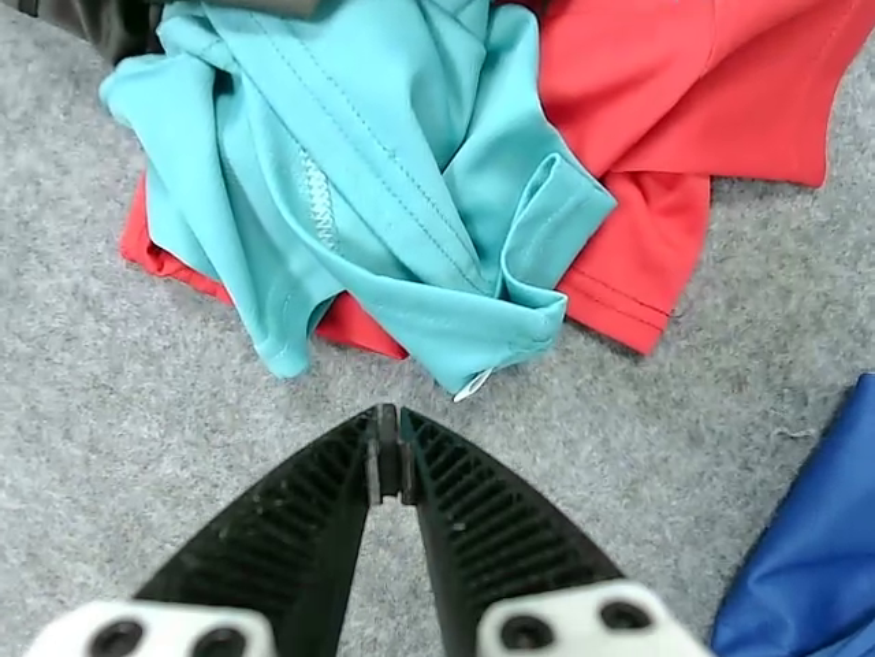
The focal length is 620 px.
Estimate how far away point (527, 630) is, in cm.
7.4
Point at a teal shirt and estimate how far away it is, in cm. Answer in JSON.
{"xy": [365, 149], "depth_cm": 17.4}
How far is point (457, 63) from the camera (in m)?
0.182
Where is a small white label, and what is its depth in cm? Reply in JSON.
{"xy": [475, 383], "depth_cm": 20.8}
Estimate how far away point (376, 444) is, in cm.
12.1
